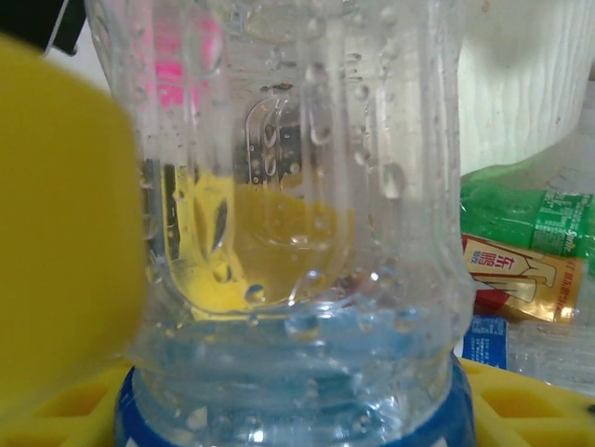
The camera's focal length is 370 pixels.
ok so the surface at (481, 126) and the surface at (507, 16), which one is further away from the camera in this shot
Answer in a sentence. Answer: Of the surface at (481, 126) and the surface at (507, 16), the more distant from the viewpoint is the surface at (481, 126).
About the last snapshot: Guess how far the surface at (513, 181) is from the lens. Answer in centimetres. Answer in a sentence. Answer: Relative to the camera, the surface at (513, 181) sits at a depth of 33.9 centimeters.
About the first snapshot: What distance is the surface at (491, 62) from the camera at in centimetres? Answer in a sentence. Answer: The photo places the surface at (491, 62) at a depth of 26.4 centimeters.
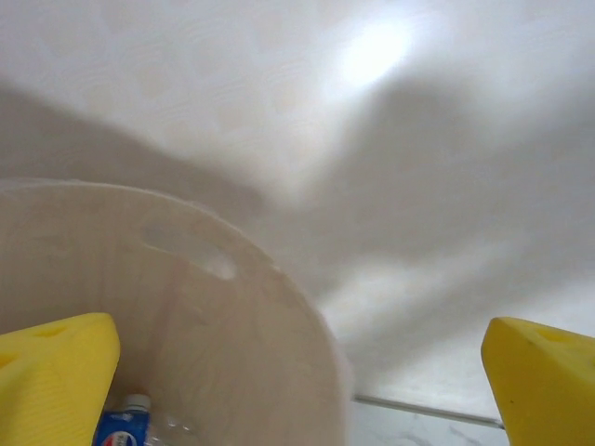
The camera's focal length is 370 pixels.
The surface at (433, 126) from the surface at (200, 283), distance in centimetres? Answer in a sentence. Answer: The actual distance between the surface at (433, 126) and the surface at (200, 283) is close to 24.9 centimeters.
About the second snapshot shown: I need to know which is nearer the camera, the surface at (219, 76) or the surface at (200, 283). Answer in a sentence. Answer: Of the surface at (200, 283) and the surface at (219, 76), the one nearer the lens is the surface at (219, 76).
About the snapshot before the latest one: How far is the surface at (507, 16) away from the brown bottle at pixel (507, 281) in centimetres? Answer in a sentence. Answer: Measured point to point, the surface at (507, 16) and the brown bottle at pixel (507, 281) are 17.8 centimeters apart.
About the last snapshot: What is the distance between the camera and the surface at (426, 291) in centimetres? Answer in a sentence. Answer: The z-distance from the camera to the surface at (426, 291) is 46.1 centimeters.
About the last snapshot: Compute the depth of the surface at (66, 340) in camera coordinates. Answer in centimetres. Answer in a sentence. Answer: The surface at (66, 340) is at a depth of 7.8 centimeters.
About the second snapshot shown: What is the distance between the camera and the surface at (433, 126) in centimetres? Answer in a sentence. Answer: By my estimate, the surface at (433, 126) is 31.4 centimeters from the camera.
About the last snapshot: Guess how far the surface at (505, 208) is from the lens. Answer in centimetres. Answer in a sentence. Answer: The surface at (505, 208) has a depth from the camera of 38.2 centimeters.
